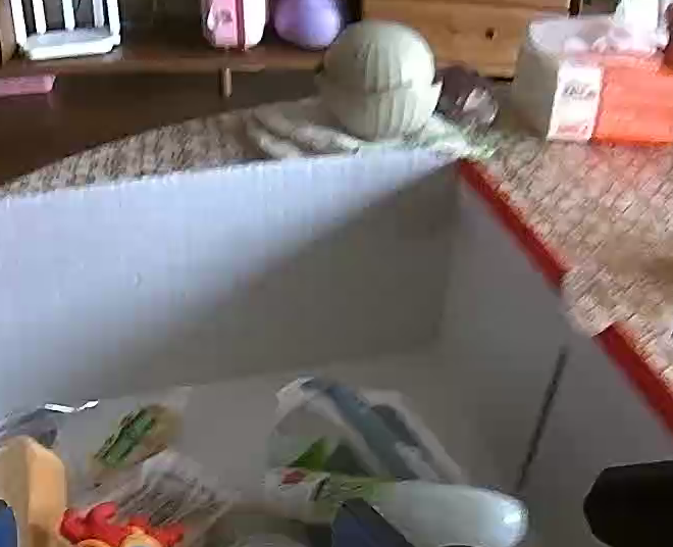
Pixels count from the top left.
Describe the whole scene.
An open box with pale inner walls and a red edge fills much of the view, with several items lying inside it, including some in clear plastic. Behind it is a surface with a woven-looking pattern, holding a pale green ridged object and an orange and white box. Further back are a shelf with a few items and some wooden drawers.
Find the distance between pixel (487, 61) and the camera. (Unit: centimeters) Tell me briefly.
Depth: 172.0 centimetres.
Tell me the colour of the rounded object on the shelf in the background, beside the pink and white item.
The rounded object on the shelf is purple.
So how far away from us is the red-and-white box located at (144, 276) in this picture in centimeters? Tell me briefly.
Looks like 31.3 centimetres.
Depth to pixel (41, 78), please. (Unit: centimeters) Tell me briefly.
Pixel (41, 78) sits about 186.3 centimetres away.
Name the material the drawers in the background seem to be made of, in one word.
Wood
